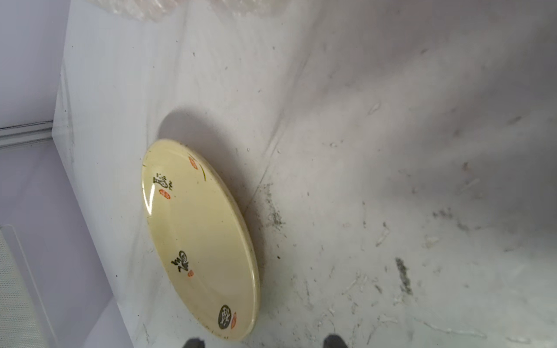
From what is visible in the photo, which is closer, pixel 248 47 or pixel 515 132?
pixel 515 132

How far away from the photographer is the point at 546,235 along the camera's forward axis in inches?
3.54

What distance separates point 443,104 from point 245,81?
98 mm

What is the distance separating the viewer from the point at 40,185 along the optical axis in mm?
611

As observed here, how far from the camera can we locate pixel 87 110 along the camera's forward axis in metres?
0.40

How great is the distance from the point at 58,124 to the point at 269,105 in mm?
608

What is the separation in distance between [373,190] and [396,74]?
0.04 metres

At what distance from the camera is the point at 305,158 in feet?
0.48

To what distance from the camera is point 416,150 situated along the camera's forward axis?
10.9 centimetres

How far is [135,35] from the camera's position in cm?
24.0

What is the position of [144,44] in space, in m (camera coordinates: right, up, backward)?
(-0.109, 0.097, -0.233)

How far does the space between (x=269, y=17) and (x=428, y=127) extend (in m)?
0.08

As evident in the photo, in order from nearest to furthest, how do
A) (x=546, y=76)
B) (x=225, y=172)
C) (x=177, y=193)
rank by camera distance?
(x=546, y=76) < (x=225, y=172) < (x=177, y=193)

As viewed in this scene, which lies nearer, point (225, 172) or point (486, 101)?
point (486, 101)

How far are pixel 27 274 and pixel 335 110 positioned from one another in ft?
2.40

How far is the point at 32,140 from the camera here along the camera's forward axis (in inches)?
24.04

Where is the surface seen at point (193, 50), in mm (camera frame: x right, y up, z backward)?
(-55, 74, -188)

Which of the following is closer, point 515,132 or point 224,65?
point 515,132

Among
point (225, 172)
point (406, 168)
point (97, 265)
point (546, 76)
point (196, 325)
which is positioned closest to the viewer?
point (546, 76)

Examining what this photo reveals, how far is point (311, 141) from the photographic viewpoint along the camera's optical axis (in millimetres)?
141

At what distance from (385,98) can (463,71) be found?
25 mm

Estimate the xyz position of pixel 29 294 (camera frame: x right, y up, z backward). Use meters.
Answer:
(-0.514, -0.233, -0.557)

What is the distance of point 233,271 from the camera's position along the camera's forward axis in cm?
22.4
